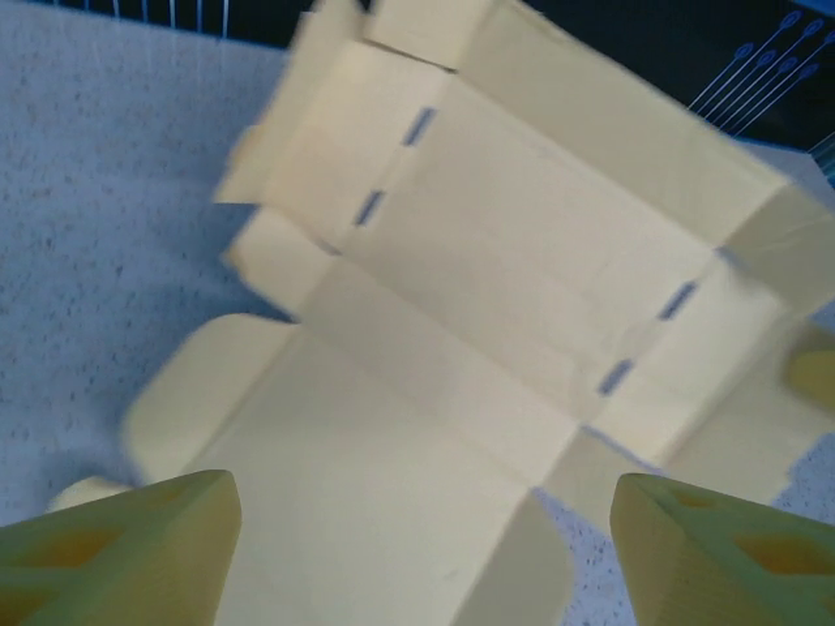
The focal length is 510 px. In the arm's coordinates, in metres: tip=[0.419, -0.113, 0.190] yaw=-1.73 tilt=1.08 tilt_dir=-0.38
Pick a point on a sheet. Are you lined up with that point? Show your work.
Sheet: at (496, 274)
Where the gripper would land if lowered straight down: (284, 574)
Gap right in the image ≈ 0.067 m
Gap up in the image ≈ 0.124 m
Image right, in the arm's axes = (cos(yaw), sin(yaw)) = (cos(-1.73), sin(-1.73)) = (-0.159, -0.987)
Image up, in the arm's axes = (-sin(yaw), cos(yaw)) = (0.987, -0.159)
Move = gap right · image right + gap up · image up = 0.067 · (-0.159, -0.987) + 0.124 · (0.987, -0.159) = (0.112, -0.086) m
New position = tip + move = (0.419, -0.113) + (0.112, -0.086) = (0.531, -0.199) m
Distance to move = √(0.112² + (-0.086)²) = 0.141 m
Lined up (within 0.02 m)? 0.141 ≥ 0.02, so no
